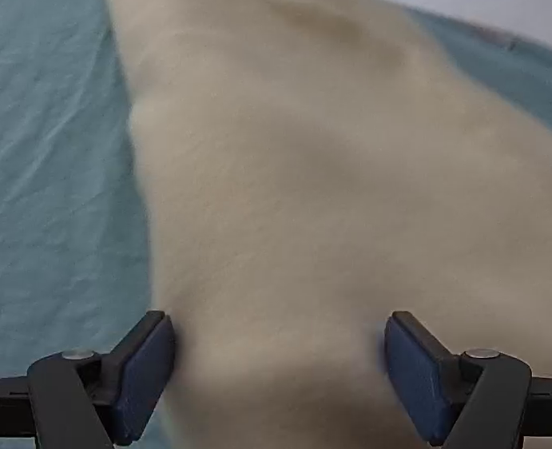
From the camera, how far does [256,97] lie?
0.203 m

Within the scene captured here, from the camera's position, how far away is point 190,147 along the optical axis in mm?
188

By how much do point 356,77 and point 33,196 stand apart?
0.492 feet

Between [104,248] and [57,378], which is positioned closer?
[57,378]

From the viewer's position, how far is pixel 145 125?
0.661ft

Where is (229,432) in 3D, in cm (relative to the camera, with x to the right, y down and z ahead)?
(-1.1, 4.9, 13.5)

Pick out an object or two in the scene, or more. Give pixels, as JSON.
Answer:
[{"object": "cream folded cloth", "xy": [355, 176]}]

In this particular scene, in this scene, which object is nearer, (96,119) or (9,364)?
(9,364)

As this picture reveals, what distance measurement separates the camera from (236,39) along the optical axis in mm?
228

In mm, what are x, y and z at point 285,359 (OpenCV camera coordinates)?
(2, 32, 139)

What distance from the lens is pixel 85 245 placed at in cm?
20.7

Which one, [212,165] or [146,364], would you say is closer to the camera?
[146,364]

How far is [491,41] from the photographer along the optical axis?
468 mm

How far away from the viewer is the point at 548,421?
92mm

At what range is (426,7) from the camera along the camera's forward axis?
1.698 feet

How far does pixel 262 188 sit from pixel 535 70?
337 mm

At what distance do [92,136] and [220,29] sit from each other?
0.223ft

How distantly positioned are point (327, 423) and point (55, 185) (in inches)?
5.44
